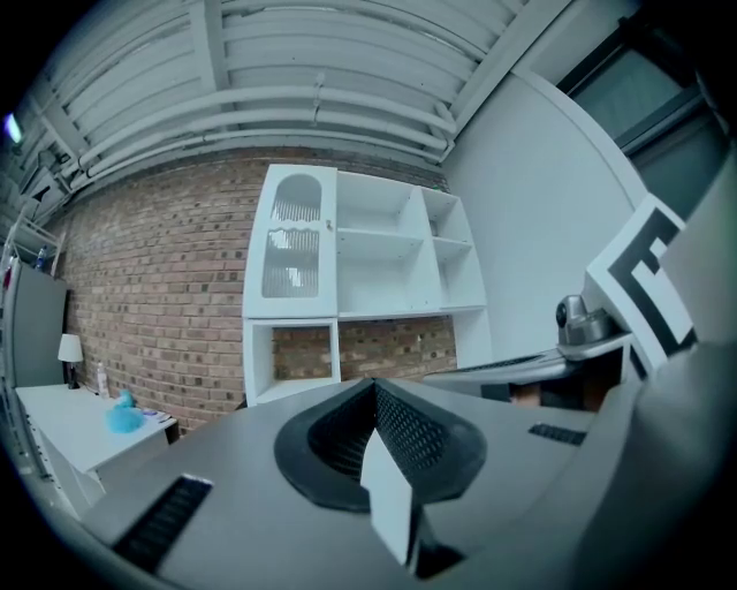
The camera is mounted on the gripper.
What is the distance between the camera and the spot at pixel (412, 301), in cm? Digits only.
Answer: 84.4
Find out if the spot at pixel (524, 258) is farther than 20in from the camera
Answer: Yes
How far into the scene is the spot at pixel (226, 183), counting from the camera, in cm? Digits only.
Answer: 84.0
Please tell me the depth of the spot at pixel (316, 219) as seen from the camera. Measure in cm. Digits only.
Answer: 60.7
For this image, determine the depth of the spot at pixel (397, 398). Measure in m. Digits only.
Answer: 0.083
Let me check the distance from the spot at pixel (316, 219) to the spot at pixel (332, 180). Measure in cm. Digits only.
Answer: 21.6
